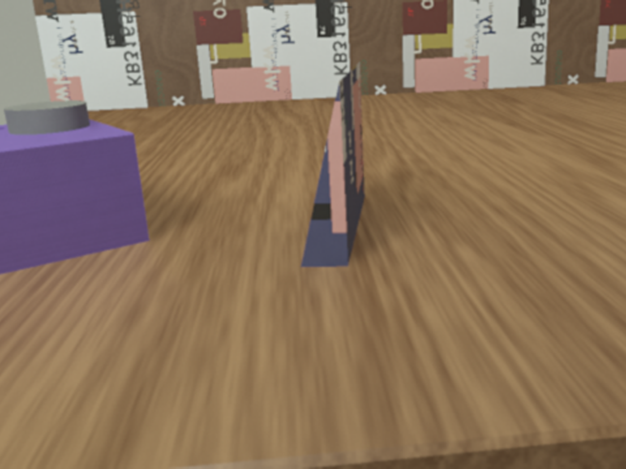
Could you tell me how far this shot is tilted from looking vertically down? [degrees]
Around 72 deg.
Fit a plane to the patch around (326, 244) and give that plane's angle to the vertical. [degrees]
Around 0 deg.
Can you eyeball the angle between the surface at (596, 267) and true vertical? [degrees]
Around 90 deg.
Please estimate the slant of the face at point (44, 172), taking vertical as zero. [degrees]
Around 0 deg.
